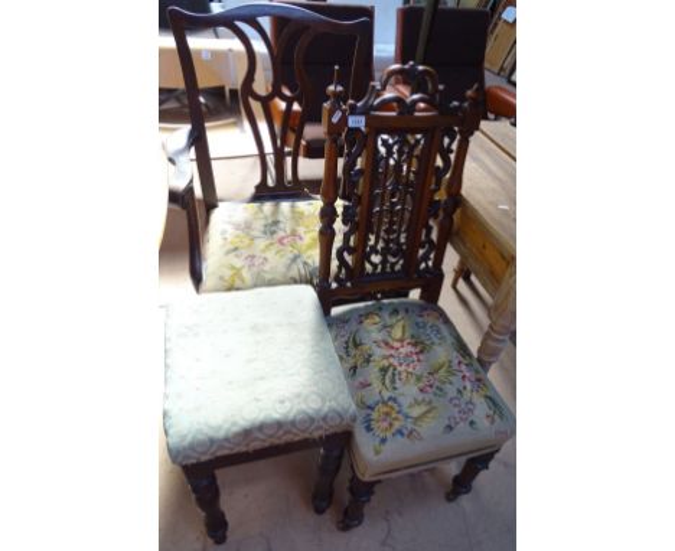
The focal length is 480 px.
Estimate how far from the lens the dark wood chair frame near (395,205) is. Use a full sentence.
In this image, the depth of the dark wood chair frame near (395,205) is roughly 1065mm.
For this image, determine the depth of the spot at pixel (209,372). Use a full sentence.
In camera coordinates, the spot at pixel (209,372) has a depth of 940mm.
What's the distance from my viewpoint to the spot at pixel (228,335)? Use a full sentence.
The distance from the camera to the spot at pixel (228,335) is 1004mm.
how far is the spot at pixel (228,335) from the dark wood chair frame near (395,205) in real life
Use a full sentence.
The segment joining the dark wood chair frame near (395,205) and the spot at pixel (228,335) has a length of 459mm.
Not the pixel distance, the real one: how far is the spot at pixel (279,240) from the spot at pixel (268,279)? Use a full sentence.
The spot at pixel (279,240) and the spot at pixel (268,279) sit about 140mm from each other.
How far does the spot at pixel (279,240) lie from the point of view of this shot? Use a full sentence.
The spot at pixel (279,240) lies at roughly 1305mm from the camera.
What depth would a depth sensor at the camera report for the spot at pixel (268,279)? Use a full sentence.
Looking through the camera, the spot at pixel (268,279) is about 1213mm away.
